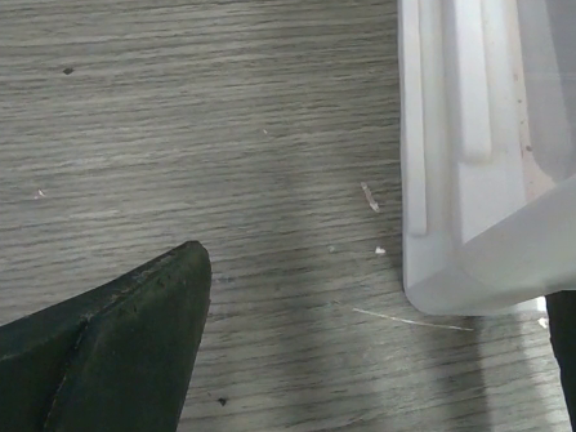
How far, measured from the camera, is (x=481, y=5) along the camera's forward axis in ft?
0.390

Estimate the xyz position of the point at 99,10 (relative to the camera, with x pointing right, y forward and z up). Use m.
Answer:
(-0.063, 0.199, 0.070)

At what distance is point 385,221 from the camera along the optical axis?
0.174 metres

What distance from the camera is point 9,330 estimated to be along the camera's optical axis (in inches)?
3.79

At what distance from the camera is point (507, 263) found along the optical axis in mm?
102

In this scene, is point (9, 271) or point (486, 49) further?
point (9, 271)

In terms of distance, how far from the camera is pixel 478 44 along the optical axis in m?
0.116

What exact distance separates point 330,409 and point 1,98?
0.465 feet

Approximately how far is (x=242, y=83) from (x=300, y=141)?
0.028 metres

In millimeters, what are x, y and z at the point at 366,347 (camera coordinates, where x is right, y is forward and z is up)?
(24, 165, -39)

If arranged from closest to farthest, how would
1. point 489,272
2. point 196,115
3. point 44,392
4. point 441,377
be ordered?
point 44,392
point 489,272
point 441,377
point 196,115

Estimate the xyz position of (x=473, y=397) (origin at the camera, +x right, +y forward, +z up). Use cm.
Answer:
(5.5, 15.9, -5.4)

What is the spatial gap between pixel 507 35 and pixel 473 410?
4.19 inches

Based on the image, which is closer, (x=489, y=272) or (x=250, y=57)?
(x=489, y=272)

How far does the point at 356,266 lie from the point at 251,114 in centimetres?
6.1

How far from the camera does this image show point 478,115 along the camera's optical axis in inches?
4.43

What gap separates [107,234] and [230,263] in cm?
3.8

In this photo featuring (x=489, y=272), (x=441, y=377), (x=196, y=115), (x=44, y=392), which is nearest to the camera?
(x=44, y=392)

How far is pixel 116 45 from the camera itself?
195 mm

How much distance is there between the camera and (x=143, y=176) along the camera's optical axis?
0.601 ft

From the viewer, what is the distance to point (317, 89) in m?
0.187

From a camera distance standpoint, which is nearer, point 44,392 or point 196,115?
point 44,392

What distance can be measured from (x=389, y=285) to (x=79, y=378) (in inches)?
3.91
